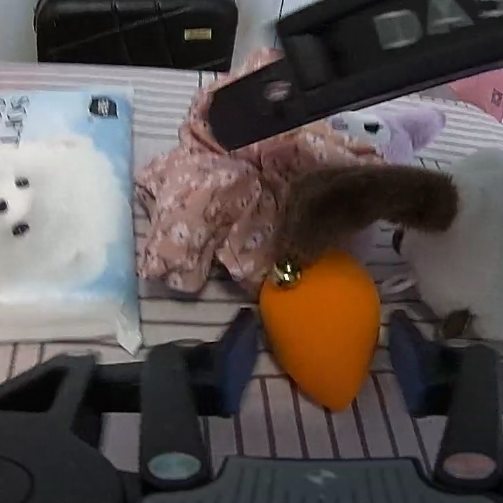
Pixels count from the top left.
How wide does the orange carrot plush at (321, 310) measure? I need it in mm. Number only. 36
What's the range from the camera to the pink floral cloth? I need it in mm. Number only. 158
